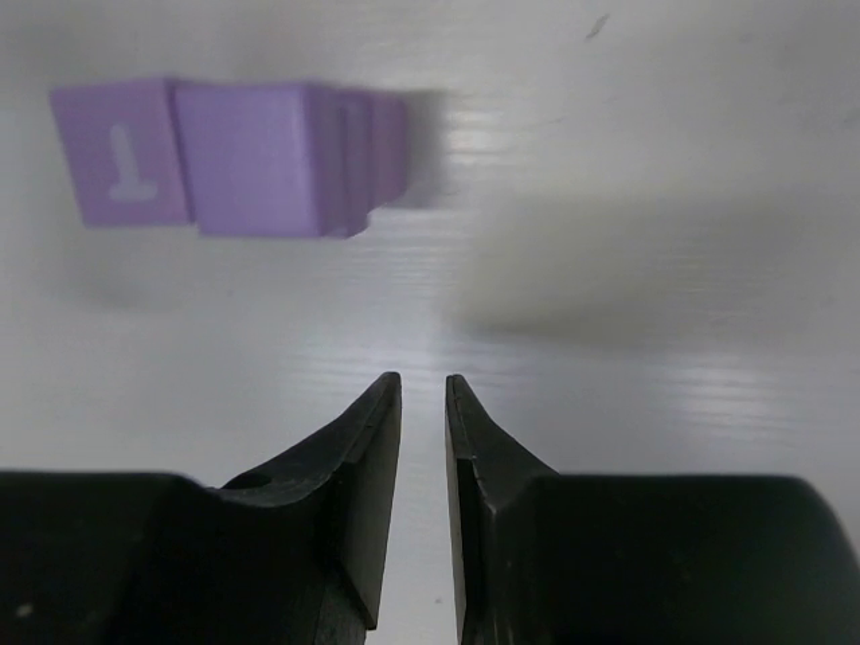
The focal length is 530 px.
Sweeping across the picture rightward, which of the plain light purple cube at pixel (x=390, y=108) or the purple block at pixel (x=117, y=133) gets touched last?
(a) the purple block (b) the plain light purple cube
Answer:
b
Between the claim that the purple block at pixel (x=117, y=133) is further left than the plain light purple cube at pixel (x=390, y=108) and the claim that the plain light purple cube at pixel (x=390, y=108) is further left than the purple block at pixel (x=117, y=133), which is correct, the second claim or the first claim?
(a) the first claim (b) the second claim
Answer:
a
